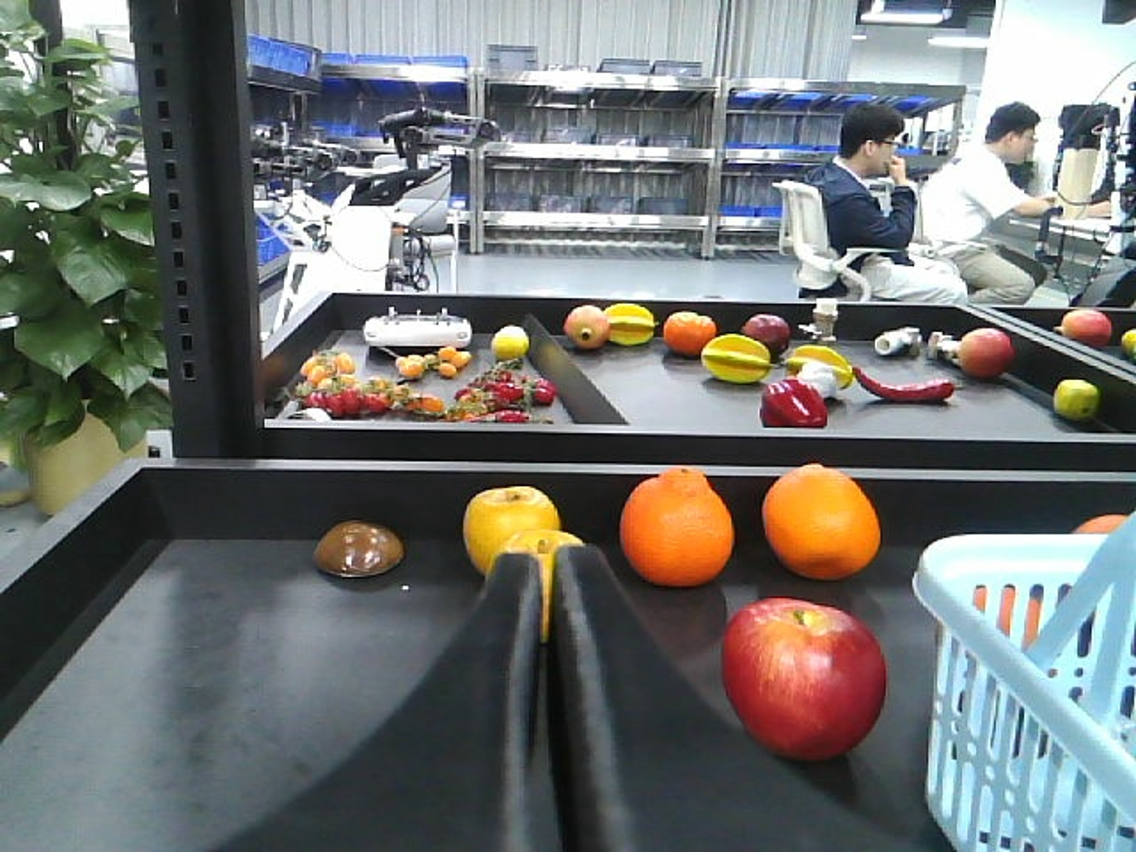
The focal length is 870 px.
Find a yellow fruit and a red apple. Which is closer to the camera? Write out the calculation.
Yellow fruit: at (499, 513), depth ~ 72.8 cm
Red apple: at (803, 664), depth ~ 51.7 cm
Compare the depths: 51.7 < 72.8
Closer to the camera: red apple
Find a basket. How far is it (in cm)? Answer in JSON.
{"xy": [1032, 753], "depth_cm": 39.0}
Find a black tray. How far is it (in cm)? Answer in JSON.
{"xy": [206, 693], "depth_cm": 58.2}
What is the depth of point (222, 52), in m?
0.753
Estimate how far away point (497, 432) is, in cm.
90.9
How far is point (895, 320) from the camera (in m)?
1.617
